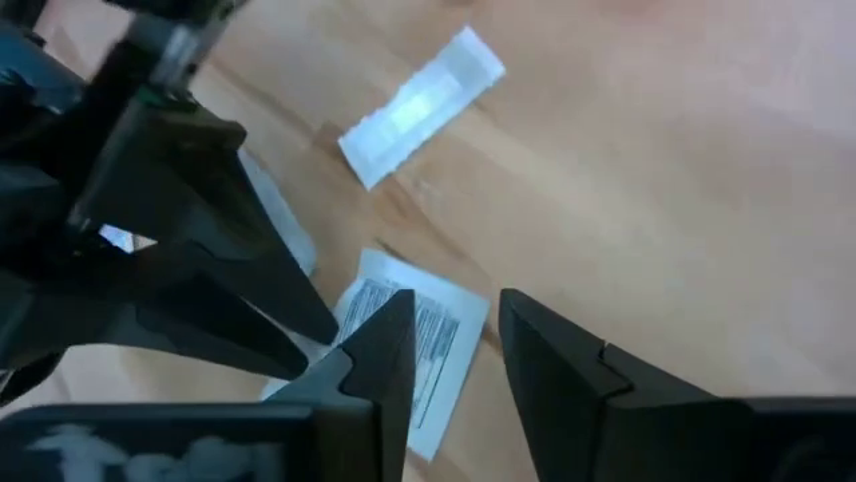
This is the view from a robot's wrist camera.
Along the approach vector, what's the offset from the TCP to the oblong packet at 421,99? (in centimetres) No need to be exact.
~6 cm
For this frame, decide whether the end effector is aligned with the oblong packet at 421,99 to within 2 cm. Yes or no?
no
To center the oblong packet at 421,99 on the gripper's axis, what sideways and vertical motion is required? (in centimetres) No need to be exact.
left: 1 cm, up: 5 cm
